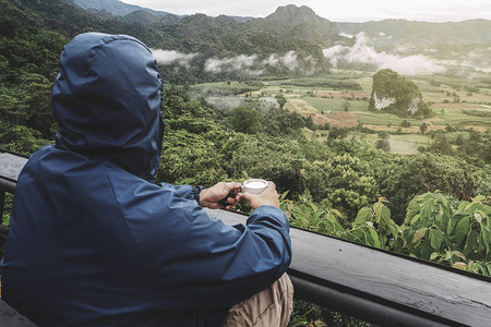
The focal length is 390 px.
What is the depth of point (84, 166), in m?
0.888
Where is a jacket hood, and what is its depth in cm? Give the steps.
Pixel: (109, 101)
Edge pixels: (86, 33), (140, 177)
Size in pixels = √((140 − 86)² + (177 − 33)²) = 154 px
Real size ≈ 35.0 cm
Depth = focal length × real size ÷ size in pixels = 390 × 35.0 ÷ 154 = 88.6 cm
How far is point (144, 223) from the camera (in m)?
0.878
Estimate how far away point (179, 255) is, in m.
0.881
